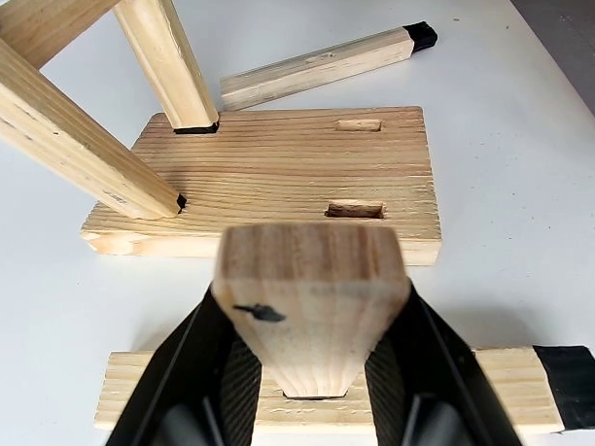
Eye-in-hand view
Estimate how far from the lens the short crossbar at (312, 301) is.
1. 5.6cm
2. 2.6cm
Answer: 1.
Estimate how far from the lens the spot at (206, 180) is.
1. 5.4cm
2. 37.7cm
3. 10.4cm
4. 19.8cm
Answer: 4.
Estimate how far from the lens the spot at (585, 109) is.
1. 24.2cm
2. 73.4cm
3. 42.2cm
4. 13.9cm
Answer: 1.
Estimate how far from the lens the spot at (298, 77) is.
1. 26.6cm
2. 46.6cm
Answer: 1.
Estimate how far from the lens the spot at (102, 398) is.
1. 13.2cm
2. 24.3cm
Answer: 1.
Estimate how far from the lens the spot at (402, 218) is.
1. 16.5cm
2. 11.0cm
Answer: 1.
